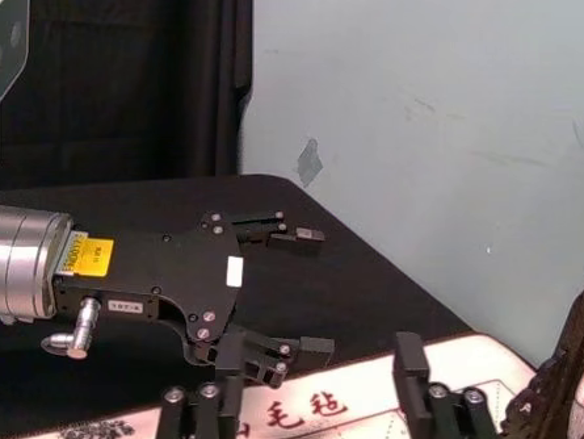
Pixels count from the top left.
i need the depth for the black counter at <365, 275>
Use inches.
21.4 inches

What's the length of the vector from the spot at pixel <479, 66> to the black counter at <365, 275> in inches?
9.2 inches

Quick one: the spot at pixel <479, 66> nearer the lens than the spot at pixel <62, 341>? (yes/no)
No

Report the depth value at the spot at pixel <82, 172>. Use inches.
33.4 inches

please estimate depth for the spot at pixel <446, 7>
Use inches.
18.8 inches

How much further from the camera does the spot at pixel <172, 28> appear to be than the spot at pixel <568, 274> in inches?
17.6 inches

